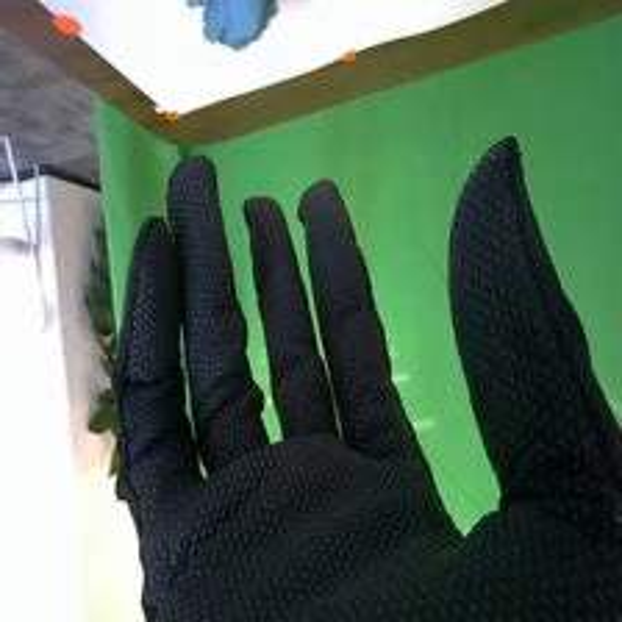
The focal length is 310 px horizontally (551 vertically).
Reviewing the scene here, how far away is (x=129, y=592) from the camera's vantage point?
2192 mm

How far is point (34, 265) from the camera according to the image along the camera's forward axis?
1824mm

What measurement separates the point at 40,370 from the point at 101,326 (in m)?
0.336

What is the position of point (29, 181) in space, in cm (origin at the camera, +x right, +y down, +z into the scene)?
(-166.0, -41.6, 181.3)

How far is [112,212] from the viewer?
66.9 centimetres

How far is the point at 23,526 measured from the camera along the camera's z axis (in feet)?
6.050

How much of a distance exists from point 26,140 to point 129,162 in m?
1.494

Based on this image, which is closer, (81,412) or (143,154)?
(143,154)

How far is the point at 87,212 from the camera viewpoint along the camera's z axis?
6.726ft

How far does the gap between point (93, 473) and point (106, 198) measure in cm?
178.1

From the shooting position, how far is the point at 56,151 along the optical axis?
1766 mm

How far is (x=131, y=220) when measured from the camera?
0.668 metres

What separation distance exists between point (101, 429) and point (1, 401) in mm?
513

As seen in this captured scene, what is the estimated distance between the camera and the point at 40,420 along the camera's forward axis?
72.36 inches

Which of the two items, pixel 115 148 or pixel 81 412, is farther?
pixel 81 412

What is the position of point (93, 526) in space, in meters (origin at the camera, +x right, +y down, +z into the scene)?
(-1.401, 0.775, 1.970)

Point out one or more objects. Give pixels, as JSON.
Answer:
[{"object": "blue flower", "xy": [234, 18]}]
